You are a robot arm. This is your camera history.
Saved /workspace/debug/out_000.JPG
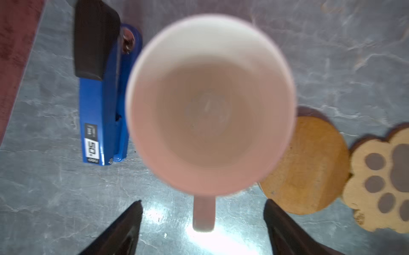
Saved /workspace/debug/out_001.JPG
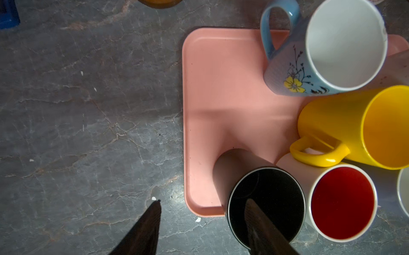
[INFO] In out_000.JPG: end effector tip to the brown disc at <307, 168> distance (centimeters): 14.4
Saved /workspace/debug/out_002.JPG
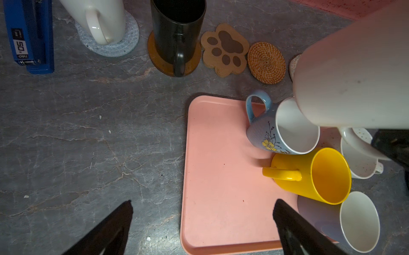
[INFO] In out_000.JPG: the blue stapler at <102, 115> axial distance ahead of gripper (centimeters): 6.7
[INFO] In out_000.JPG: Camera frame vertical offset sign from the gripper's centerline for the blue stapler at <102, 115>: up
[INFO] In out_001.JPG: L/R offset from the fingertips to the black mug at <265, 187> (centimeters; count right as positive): 9.4
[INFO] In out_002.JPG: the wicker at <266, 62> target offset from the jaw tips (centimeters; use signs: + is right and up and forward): (16.1, 5.9, 32.0)
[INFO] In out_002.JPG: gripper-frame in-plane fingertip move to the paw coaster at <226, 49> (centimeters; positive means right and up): (5.7, 8.7)
